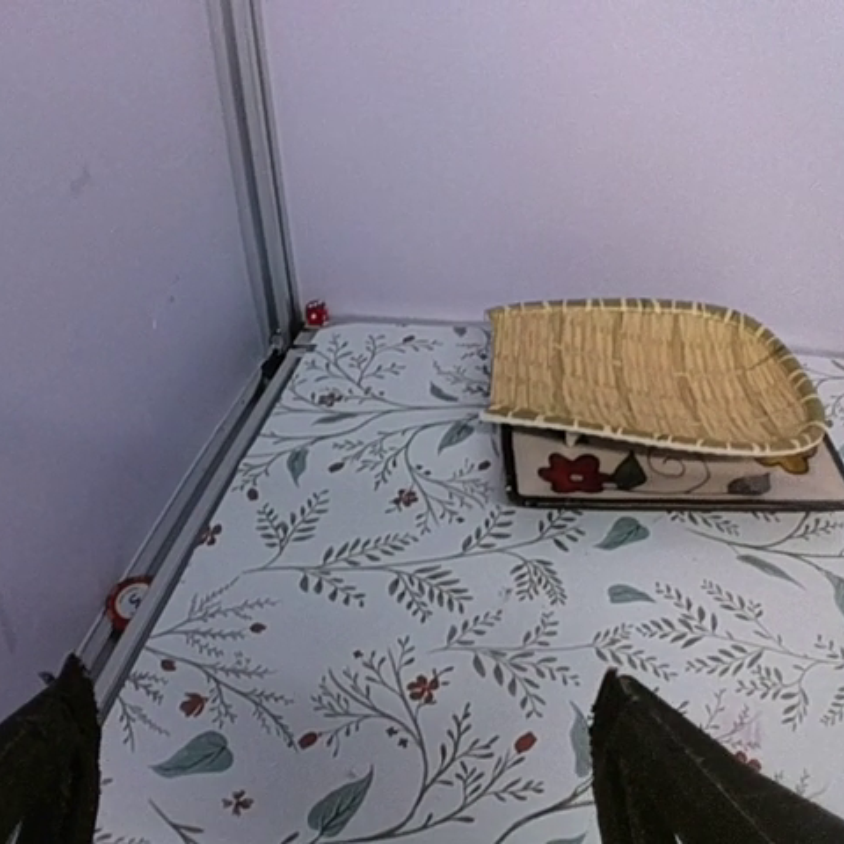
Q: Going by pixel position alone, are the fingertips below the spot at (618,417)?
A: Yes.
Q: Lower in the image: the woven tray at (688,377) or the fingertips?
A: In the image, the fingertips appear lower than the woven tray at (688,377).
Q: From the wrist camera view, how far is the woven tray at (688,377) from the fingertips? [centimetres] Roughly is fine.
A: Around 35 cm, I'd say.
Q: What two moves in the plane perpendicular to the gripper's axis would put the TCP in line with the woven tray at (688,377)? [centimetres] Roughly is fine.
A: The gripper should go 23 cm to the right and 4 cm down.
